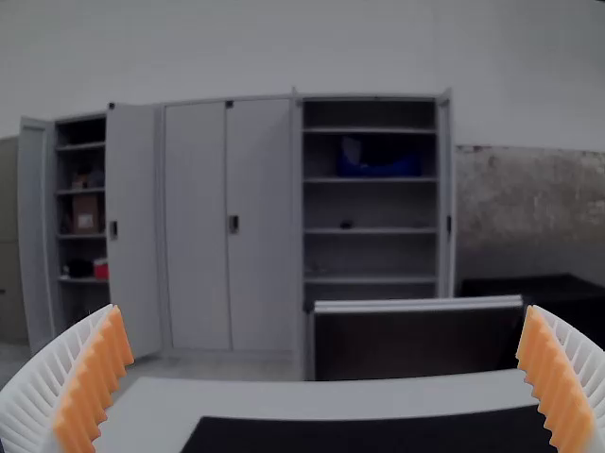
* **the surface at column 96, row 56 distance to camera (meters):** 3.61
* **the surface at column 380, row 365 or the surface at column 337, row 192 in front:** surface at column 380, row 365
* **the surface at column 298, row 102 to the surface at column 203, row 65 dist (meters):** 0.91
